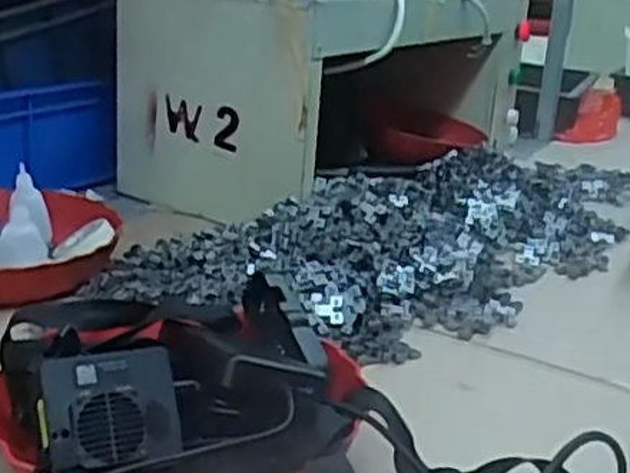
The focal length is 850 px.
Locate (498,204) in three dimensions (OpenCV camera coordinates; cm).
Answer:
(23.9, -4.2, 110.7)

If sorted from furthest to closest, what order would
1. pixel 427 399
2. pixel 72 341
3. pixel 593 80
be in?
pixel 593 80
pixel 427 399
pixel 72 341

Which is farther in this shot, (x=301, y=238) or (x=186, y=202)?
(x=186, y=202)

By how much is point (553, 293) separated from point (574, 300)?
23 mm

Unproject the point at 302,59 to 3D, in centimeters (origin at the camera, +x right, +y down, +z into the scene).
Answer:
(-1.4, -20.3, 97.5)

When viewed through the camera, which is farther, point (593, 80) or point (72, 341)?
point (593, 80)

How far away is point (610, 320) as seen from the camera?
2.820 feet

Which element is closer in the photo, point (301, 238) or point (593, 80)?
point (301, 238)

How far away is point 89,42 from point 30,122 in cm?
12.7

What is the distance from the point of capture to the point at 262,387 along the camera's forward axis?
0.518 metres

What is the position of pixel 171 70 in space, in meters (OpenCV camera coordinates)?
(-0.180, -0.206, 1.057)

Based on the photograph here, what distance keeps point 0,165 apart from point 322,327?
522 mm

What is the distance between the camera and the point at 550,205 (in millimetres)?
1112

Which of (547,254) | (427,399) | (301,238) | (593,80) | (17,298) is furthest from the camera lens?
(593,80)

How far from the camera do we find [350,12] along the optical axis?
39.23 inches

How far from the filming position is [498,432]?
2.248 feet

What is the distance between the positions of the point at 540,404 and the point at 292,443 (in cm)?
29.5

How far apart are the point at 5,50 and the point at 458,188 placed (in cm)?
60.7

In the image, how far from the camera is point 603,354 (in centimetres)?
77.3

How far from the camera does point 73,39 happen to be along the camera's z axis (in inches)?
42.48

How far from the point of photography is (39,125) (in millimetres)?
1092

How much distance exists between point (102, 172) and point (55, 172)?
6.2cm

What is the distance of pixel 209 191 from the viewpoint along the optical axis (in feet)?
3.545
